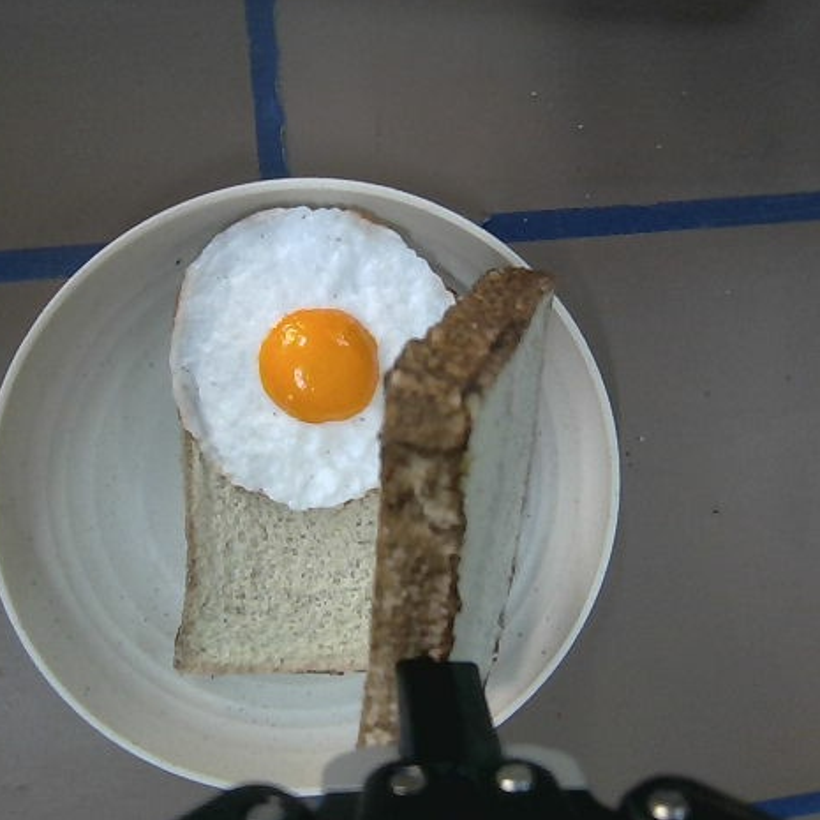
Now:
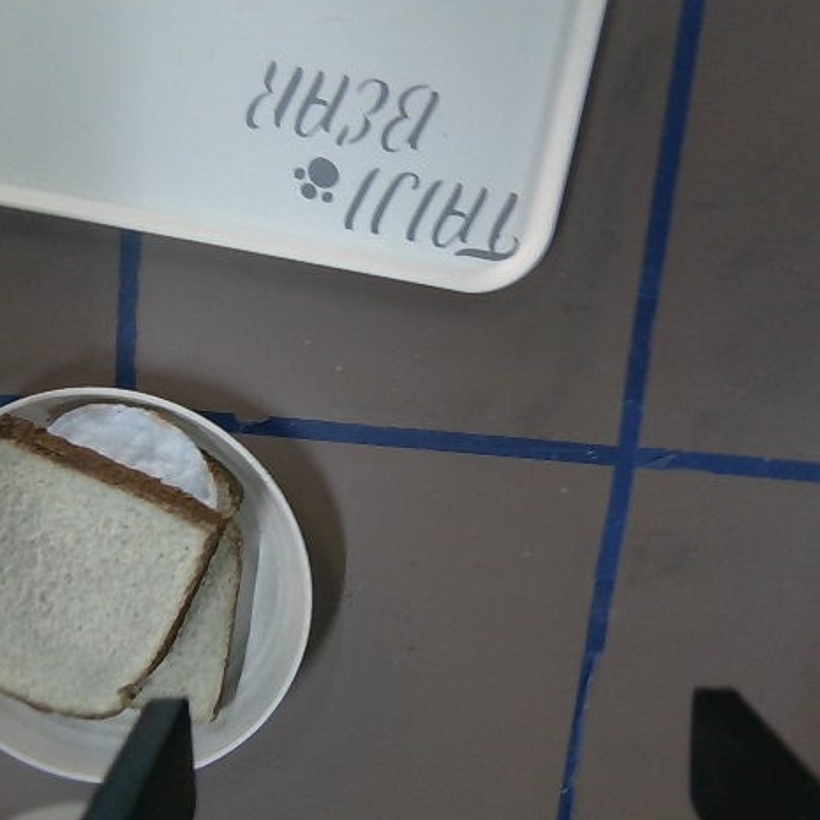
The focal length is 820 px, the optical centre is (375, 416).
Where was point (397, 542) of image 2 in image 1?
[683, 366]
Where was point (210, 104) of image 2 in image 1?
out of view
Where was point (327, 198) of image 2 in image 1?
out of view
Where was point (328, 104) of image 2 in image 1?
out of view
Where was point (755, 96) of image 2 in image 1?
out of view
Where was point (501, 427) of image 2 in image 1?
[802, 179]
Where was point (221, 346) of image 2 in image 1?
[413, 118]
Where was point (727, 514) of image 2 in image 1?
out of view
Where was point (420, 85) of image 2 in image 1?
out of view
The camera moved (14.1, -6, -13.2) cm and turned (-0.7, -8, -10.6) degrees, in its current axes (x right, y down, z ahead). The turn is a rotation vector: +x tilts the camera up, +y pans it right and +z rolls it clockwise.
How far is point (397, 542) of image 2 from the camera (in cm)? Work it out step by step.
Match in image 1: (683, 366)
Lens distortion: small
Without the rotation = (683, 366) rotated by (0.7, 8, 10.6) degrees = (827, 425)
Shift in x = 827 − 397 = 430 px
Pixels from centre = 827 − 375 = 452 px
Depth = (focal length × move right − pixels from centre × move ahead) / shift = (820 × 14.1 − 452 × (-13.2)) / 430 = (11562 − (-5966.4)) / 430 = 17528.4 / 430 = 40.8 cm
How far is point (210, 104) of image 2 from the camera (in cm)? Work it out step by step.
Match in image 1: out of view, so can't triangulate
Estimated depth ≈ 37.1 cm
